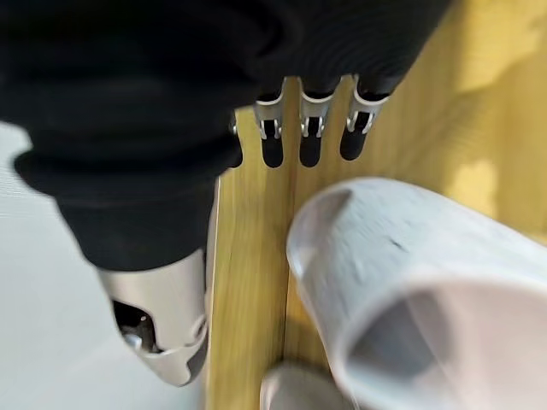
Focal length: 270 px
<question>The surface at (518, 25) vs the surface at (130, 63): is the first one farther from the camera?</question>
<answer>Yes</answer>
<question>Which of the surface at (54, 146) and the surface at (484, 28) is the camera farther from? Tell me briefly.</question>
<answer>The surface at (484, 28) is deeper.</answer>
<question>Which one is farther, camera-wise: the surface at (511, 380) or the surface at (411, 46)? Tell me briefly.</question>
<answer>Farther: the surface at (511, 380)</answer>
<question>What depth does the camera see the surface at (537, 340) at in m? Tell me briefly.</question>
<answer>The surface at (537, 340) sits about 0.099 meters away.</answer>
